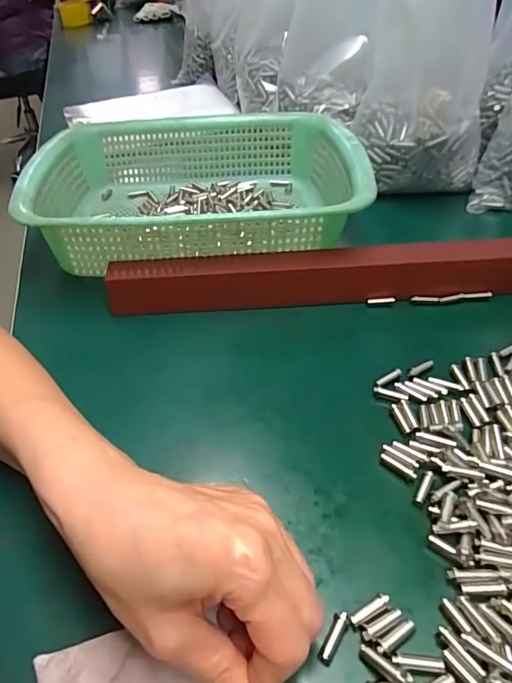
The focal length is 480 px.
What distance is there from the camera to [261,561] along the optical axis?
18.7 cm

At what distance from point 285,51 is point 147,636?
0.673m

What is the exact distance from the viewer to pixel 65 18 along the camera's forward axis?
123.9 centimetres

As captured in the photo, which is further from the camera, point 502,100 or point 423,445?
point 502,100

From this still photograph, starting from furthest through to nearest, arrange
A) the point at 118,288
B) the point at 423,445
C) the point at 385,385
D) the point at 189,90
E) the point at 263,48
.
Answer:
1. the point at 189,90
2. the point at 263,48
3. the point at 118,288
4. the point at 385,385
5. the point at 423,445

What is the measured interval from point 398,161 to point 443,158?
0.042 m

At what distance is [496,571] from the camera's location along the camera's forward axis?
0.254 metres

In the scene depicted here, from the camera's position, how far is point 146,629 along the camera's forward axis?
0.192 m

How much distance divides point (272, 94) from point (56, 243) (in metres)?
0.427

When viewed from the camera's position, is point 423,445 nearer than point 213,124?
Yes

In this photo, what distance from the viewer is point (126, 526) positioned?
0.194m

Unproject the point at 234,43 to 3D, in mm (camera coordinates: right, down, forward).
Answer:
(-35, -490, 748)

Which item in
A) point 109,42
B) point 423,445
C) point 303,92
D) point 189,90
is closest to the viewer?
point 423,445

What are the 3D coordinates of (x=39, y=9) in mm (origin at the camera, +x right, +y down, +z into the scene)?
(-878, -1352, 1768)

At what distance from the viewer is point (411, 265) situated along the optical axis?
0.383 m

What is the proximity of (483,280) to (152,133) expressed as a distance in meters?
0.357

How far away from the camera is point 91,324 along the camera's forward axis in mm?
386

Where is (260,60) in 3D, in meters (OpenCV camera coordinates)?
(0.006, -0.398, 0.651)

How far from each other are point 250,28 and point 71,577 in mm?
752

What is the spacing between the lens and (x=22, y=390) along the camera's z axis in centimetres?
25.4

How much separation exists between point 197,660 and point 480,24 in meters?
0.519

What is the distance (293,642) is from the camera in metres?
0.190
